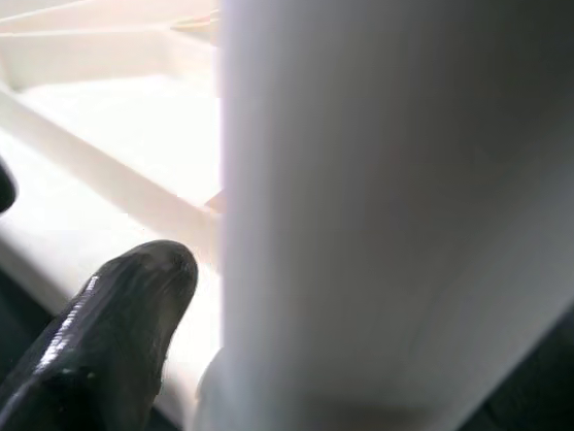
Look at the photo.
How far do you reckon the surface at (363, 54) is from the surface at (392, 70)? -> 0.008 m
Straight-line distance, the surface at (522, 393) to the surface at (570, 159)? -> 0.038 m
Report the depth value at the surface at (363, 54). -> 0.072 m
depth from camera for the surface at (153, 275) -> 0.074 m
